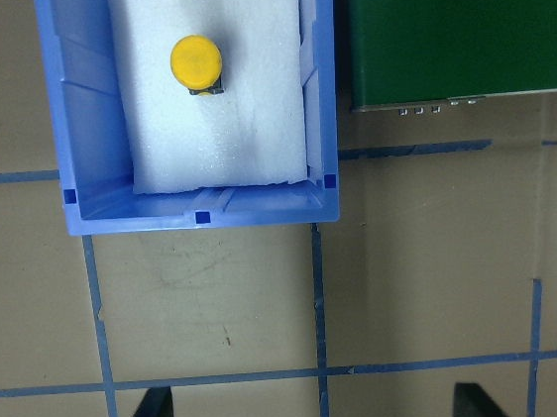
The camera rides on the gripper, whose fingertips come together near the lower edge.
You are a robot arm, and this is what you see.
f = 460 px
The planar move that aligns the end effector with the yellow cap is 2.9 inches left and 6.5 inches up.
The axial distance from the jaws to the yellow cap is 7.9 inches.
